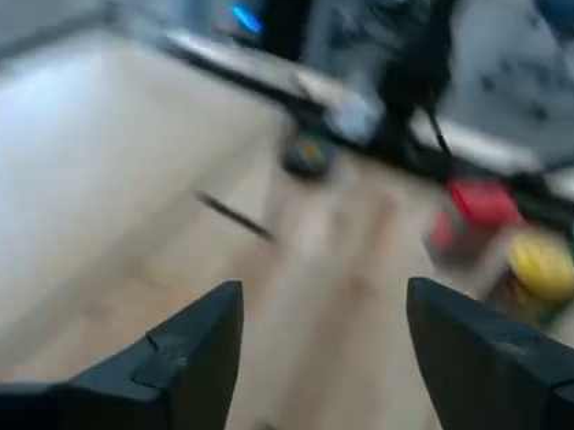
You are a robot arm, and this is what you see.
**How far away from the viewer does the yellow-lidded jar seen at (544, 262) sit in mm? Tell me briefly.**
Looks like 364 mm.

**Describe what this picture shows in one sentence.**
A blurry view past two dark gripper fingers shows a light wooden surface with a thin dark stick-like item, a small dark object, and red-topped and yellow-topped items on the right.

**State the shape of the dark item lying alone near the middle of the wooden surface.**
It is long, thin and straight, like a stick or pen.

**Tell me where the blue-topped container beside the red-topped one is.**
The top beside the red one is yellow, not blue; it's at the right.

